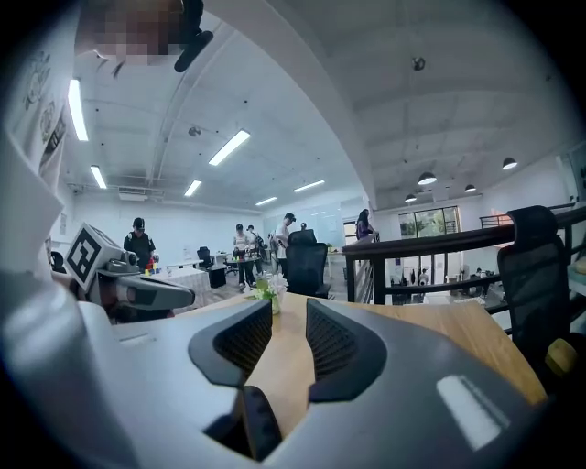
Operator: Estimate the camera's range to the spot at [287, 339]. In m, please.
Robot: approximately 0.386 m
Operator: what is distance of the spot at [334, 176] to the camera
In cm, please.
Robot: approximately 488.0 cm
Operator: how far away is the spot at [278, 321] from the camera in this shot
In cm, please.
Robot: approximately 49.6 cm
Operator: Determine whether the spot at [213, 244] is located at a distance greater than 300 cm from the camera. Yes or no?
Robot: yes
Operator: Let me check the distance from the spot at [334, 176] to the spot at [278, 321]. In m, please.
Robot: approximately 5.297 m
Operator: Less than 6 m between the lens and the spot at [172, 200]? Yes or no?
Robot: yes
